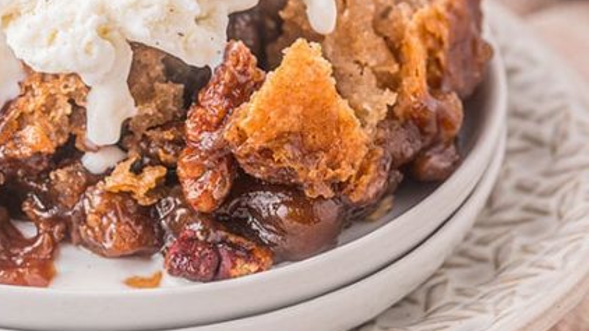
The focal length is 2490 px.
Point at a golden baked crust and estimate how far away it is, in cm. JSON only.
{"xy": [303, 130], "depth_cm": 46.2}
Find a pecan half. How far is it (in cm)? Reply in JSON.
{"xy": [211, 127], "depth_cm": 46.8}
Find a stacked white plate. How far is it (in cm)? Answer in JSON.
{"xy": [87, 284], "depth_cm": 46.4}
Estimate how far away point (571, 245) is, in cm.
48.6
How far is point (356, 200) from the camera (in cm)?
46.8
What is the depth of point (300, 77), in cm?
46.3
